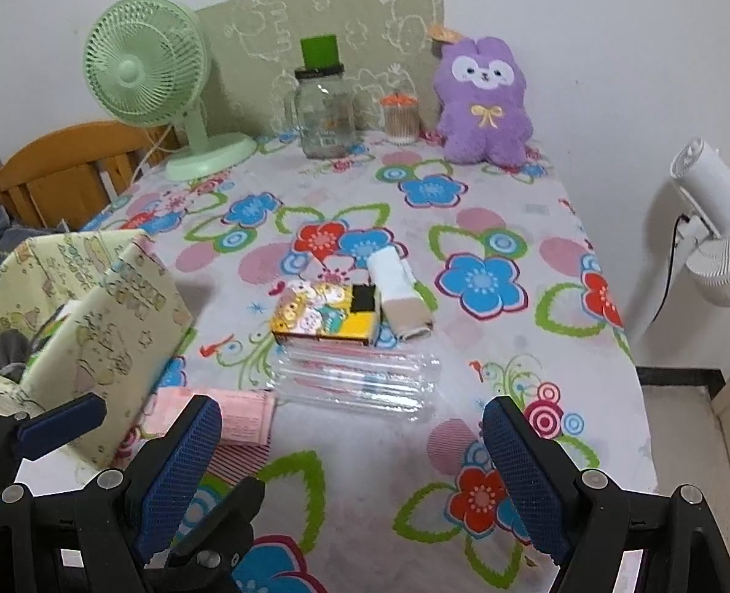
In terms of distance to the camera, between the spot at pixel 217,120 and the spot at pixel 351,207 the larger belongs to the spot at pixel 217,120.
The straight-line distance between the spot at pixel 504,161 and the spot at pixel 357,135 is 259 mm.
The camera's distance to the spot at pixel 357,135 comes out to 607 mm.
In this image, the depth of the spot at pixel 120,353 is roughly 213 mm.
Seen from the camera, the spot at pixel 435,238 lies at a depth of 365 mm.
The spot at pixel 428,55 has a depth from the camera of 523 mm.
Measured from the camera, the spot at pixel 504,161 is 474 mm away.
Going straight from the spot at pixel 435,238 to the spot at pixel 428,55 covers 373 mm.
